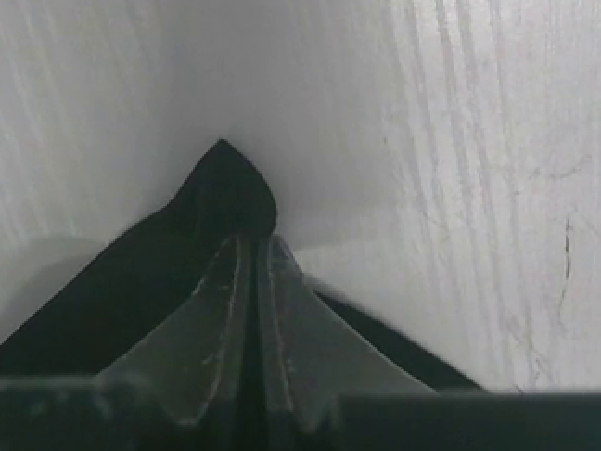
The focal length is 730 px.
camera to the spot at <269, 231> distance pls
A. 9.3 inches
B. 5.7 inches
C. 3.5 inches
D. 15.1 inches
B.
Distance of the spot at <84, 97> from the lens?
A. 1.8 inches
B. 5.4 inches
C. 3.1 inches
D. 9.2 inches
B.
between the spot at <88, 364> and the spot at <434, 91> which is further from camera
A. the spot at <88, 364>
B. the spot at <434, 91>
A.
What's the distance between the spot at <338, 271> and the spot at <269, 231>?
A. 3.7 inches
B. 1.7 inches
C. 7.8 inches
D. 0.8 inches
D.
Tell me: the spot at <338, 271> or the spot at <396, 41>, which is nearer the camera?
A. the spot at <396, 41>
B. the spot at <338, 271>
A.
